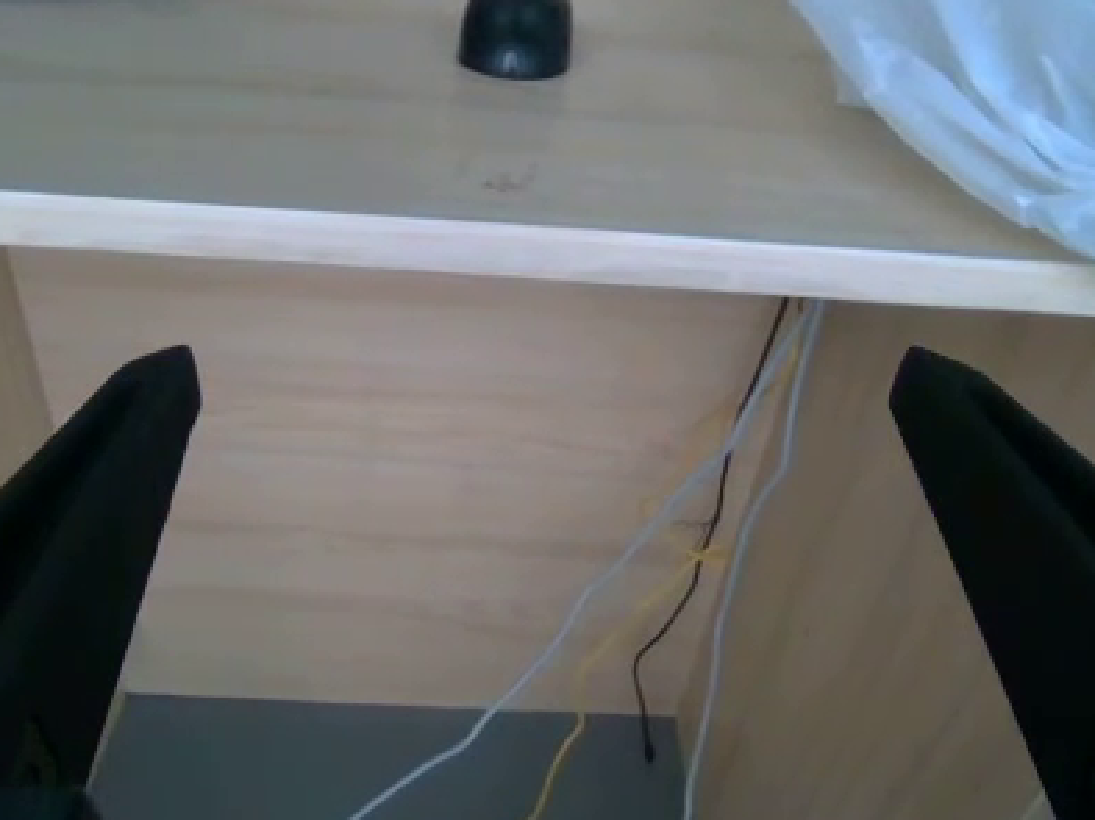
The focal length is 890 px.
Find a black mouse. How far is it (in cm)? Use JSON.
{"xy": [521, 9], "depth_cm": 38.0}
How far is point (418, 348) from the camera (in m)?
0.836
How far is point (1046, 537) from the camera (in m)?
0.093
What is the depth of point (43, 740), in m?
0.081
